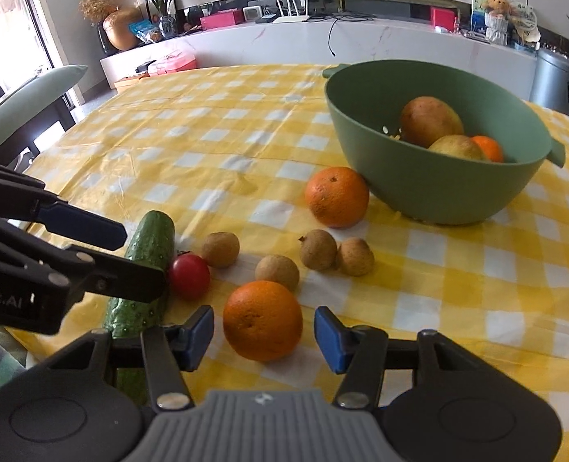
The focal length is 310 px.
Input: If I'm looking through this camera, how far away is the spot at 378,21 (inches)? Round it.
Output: ~53 in
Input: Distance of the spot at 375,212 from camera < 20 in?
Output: yes
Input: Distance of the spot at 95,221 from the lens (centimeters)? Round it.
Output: ~15 cm
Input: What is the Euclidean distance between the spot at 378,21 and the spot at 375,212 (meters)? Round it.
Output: ~1.64 m
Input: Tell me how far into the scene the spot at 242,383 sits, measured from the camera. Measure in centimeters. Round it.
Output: ~16 cm
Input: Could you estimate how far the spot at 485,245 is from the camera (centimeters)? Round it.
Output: ~20 cm
